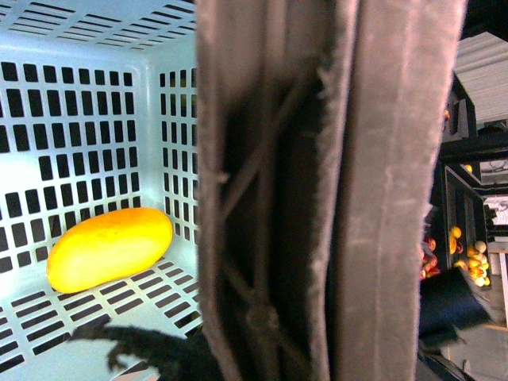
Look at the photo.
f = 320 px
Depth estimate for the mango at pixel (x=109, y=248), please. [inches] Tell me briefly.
From the lens, the mango at pixel (x=109, y=248) is about 11.3 inches away.
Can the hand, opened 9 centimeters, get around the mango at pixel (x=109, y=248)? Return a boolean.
true
